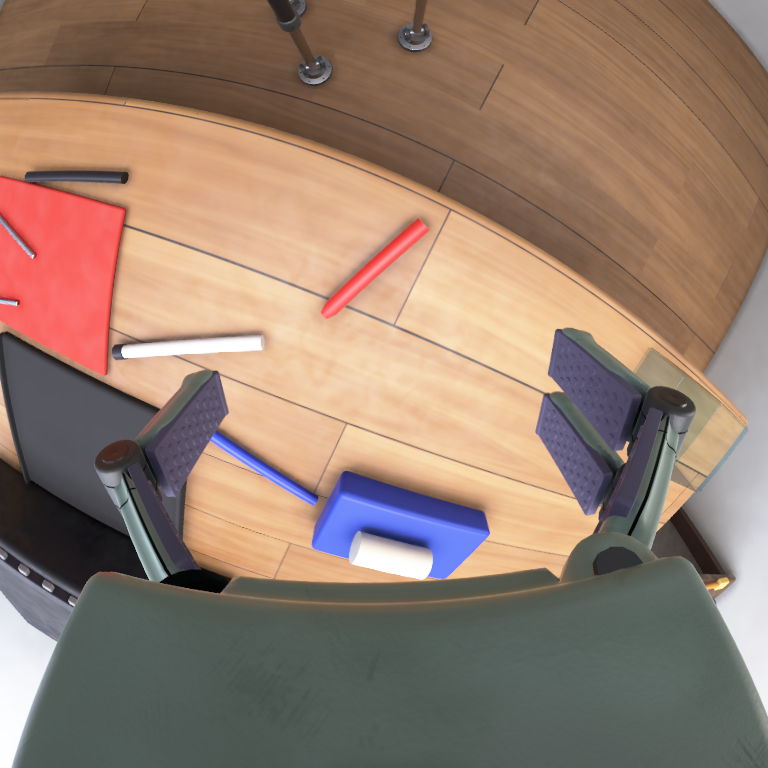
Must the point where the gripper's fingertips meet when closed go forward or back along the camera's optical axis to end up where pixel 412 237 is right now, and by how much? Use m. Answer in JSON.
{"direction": "forward", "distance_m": 0.184}

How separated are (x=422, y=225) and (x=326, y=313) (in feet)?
0.41

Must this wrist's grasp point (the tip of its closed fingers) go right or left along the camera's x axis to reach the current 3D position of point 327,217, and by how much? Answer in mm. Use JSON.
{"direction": "left", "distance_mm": 53}

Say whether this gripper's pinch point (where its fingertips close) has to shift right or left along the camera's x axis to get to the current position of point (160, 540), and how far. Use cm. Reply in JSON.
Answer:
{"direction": "left", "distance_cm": 4.4}

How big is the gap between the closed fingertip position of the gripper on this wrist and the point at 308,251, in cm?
25.2

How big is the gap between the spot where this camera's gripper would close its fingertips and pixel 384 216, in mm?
246

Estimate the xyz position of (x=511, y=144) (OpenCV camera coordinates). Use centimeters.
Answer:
(37.0, -69.4, 87.2)

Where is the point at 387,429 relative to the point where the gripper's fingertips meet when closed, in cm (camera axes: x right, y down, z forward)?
(0.4, 5.2, 30.2)

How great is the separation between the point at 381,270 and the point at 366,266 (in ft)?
0.05

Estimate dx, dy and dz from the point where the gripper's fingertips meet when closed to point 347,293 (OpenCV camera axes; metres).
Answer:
(-0.035, -0.086, 0.209)

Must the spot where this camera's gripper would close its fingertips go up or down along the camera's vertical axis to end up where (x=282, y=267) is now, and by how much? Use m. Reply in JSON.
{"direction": "up", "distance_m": 0.115}

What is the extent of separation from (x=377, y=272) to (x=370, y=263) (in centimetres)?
1.1

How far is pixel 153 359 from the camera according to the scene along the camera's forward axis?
38.6cm

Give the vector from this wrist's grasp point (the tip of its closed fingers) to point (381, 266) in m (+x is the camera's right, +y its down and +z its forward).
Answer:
(-0.003, -0.109, 0.197)

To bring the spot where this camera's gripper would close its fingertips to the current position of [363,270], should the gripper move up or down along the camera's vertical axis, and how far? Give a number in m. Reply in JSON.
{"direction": "up", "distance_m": 0.106}

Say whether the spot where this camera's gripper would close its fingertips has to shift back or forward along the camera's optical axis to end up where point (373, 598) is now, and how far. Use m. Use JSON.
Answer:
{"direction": "back", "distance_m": 0.091}

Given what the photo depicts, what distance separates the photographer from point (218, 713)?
0.02m

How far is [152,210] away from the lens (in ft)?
1.00

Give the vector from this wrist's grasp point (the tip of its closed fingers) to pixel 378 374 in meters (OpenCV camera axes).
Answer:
(-0.006, -0.011, 0.268)

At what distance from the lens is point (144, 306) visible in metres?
0.35
